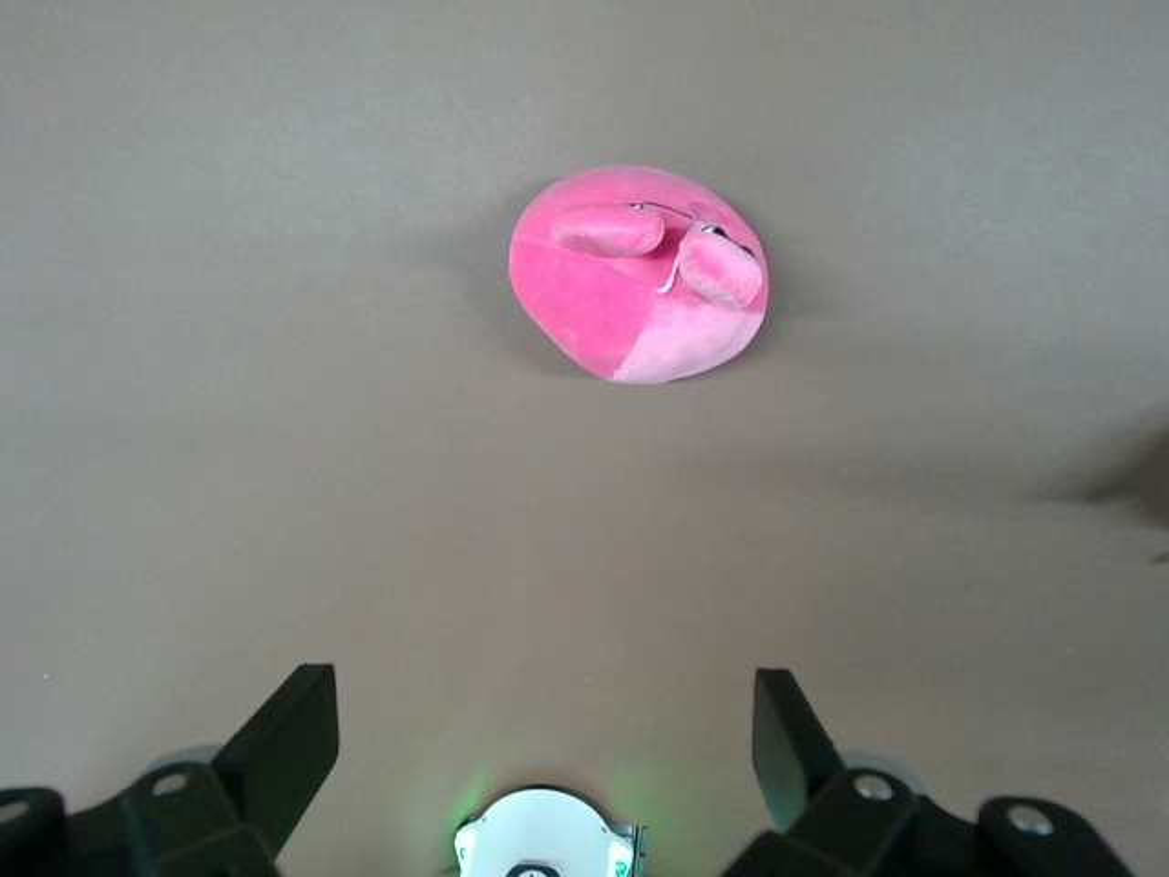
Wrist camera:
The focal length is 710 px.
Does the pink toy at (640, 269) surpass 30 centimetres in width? No
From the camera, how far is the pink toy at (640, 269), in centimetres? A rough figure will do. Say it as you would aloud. Forty-three centimetres
